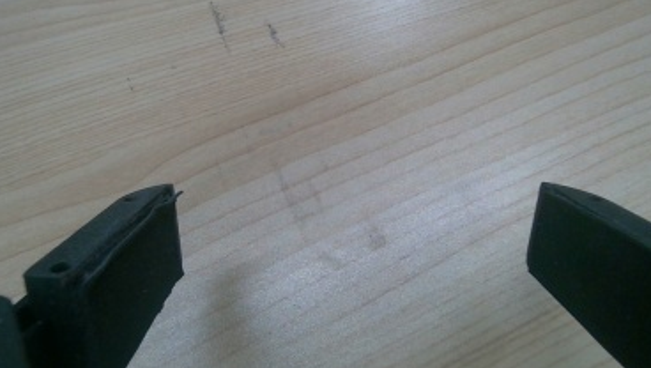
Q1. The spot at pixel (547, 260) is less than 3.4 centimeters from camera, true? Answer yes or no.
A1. no

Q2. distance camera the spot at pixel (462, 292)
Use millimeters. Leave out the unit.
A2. 118

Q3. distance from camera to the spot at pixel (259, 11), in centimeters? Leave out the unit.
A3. 17.3

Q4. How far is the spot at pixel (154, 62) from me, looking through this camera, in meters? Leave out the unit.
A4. 0.159

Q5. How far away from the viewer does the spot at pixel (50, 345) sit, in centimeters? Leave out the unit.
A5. 5.9

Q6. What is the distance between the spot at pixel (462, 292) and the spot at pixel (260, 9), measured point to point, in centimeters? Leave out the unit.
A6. 14.4

